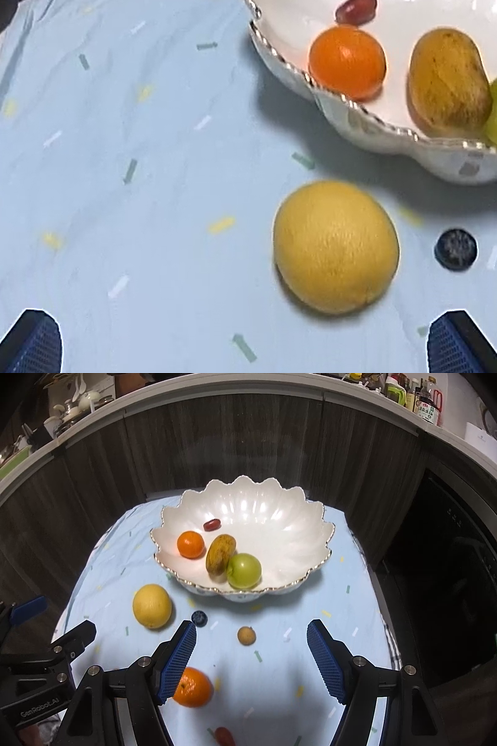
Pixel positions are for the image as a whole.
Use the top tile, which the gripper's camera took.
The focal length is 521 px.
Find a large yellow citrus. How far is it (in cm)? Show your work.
Pixel: (336, 246)
Edges: (336, 180), (336, 316)
Span in pixels = 316 - 180 = 136 px
Physical span ≈ 5.9 cm
Distance = focal length * physical span / span in pixels = 521 * 5.9 / 136 = 22.6 cm
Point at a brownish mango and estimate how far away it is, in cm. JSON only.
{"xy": [447, 81], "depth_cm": 25.9}
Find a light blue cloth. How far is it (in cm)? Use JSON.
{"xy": [116, 194], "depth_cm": 28.4}
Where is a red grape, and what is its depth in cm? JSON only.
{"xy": [357, 9], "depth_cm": 33.7}
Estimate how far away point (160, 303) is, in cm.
24.5
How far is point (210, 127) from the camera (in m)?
0.31
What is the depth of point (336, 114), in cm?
23.7
